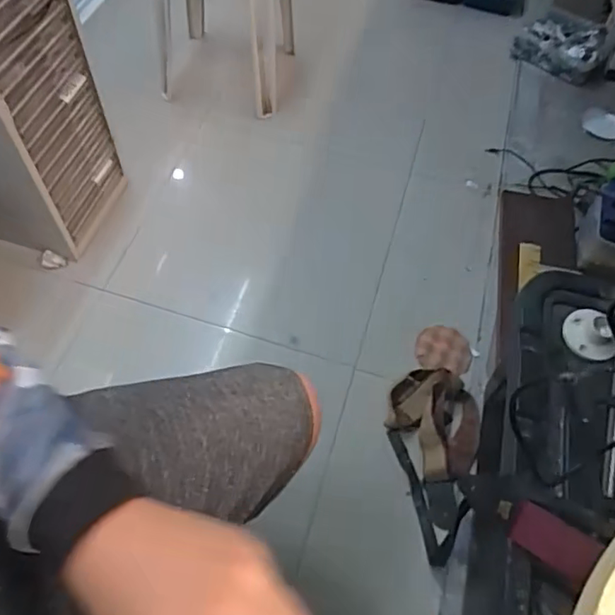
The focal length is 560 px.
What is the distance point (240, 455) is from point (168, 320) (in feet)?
2.569

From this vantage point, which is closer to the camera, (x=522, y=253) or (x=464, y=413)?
(x=464, y=413)

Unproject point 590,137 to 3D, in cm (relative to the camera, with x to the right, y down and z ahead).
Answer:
(83.6, -50.3, 166.3)

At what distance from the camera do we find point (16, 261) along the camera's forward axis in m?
1.299

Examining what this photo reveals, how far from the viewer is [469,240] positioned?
1.478m

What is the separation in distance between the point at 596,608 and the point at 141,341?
1.160 meters

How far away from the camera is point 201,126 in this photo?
5.463ft

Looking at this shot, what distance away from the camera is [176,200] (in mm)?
1940

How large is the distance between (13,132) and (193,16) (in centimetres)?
70.5

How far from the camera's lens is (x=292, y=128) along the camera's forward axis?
5.228 ft

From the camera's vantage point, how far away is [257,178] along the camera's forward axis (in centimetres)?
174.8

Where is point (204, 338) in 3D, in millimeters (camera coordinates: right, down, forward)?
(-242, 72, 1309)

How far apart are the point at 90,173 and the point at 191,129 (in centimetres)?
49.3

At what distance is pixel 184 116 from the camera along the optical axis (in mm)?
1645

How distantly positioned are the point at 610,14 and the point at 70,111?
5.614 ft

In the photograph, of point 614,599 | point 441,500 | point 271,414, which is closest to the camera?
point 614,599

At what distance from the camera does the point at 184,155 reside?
69.69 inches

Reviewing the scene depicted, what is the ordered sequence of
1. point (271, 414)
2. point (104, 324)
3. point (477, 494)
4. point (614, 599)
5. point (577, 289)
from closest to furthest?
point (614, 599) → point (271, 414) → point (477, 494) → point (577, 289) → point (104, 324)

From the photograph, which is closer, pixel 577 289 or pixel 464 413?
pixel 577 289

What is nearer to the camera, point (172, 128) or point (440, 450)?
point (440, 450)

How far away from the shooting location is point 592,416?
83.0cm

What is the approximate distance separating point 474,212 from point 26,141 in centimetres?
108.5

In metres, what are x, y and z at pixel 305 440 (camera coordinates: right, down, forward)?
(-0.002, 0.144, 0.614)
